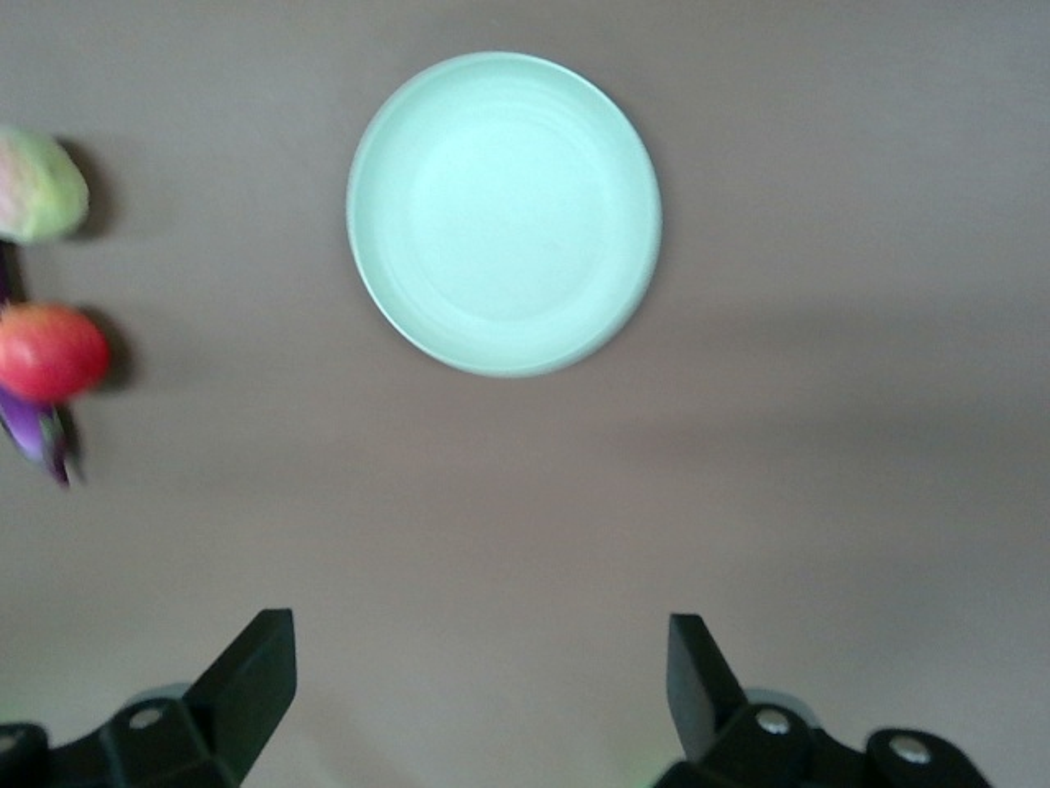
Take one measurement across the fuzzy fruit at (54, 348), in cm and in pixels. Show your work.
Actual span ≈ 7.9 cm
Edge pixels: (54, 304), (54, 403)
Span in the image = 403 - 304 = 99 px
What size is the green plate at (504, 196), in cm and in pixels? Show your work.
Actual span ≈ 22.9 cm
Edge pixels: (504, 53), (504, 375)
Span in the image = 375 - 53 = 322 px
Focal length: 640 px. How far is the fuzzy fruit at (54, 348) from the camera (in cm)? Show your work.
Distance = focal length × actual span / span in the image = 640 × 7.9 / 99 = 51.1 cm
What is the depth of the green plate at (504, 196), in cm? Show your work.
Distance = focal length × actual span / span in the image = 640 × 22.9 / 322 = 45.5 cm
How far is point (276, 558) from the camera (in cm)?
59.5
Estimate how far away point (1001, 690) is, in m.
0.570
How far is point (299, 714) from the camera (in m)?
0.651
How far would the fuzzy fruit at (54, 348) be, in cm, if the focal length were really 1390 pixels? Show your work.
Distance = focal length × actual span / span in the image = 1390 × 7.9 / 99 = 110.9 cm
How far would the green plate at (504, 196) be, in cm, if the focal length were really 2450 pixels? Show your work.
Distance = focal length × actual span / span in the image = 2450 × 22.9 / 322 = 174.2 cm
